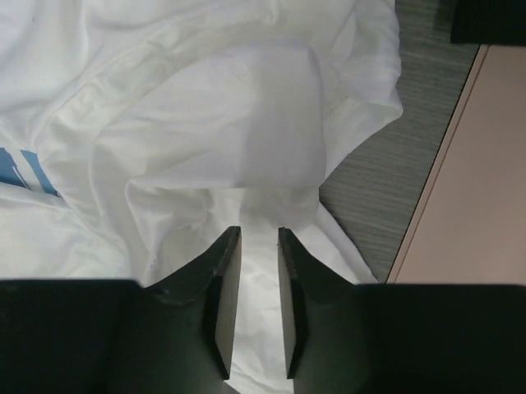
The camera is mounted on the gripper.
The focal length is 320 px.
<question>Estimate how much forward motion is left before the fingertips draw level with the white cloth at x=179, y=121. Give it in inches. Use a full sentence.</question>
<answer>Counting only the direction the gripper points, the white cloth is ahead of the jaw tips by 1.5 inches.</answer>
<question>Should you shift left or right to be lined up with the white cloth? Use a full sentence.</question>
<answer>In this image, the white cloth sits on the gripper's left.</answer>
